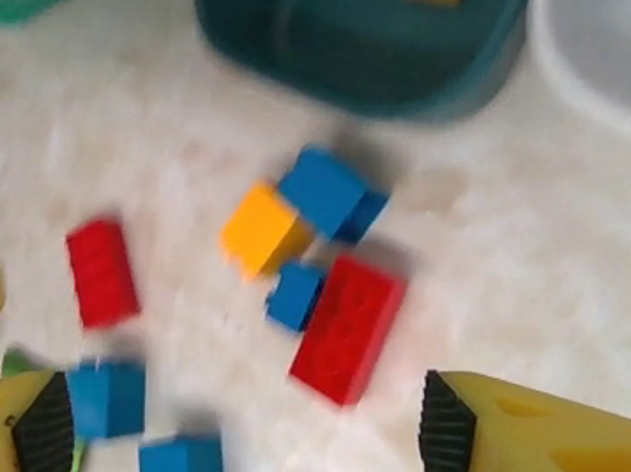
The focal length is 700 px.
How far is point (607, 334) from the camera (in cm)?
28.6
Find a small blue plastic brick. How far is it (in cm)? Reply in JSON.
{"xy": [182, 467], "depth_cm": 34.4}
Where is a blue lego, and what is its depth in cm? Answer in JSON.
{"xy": [327, 193], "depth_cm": 33.4}
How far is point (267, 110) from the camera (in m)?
0.401
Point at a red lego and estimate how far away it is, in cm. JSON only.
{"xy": [356, 312], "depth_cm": 32.4}
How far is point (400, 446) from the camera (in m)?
0.321
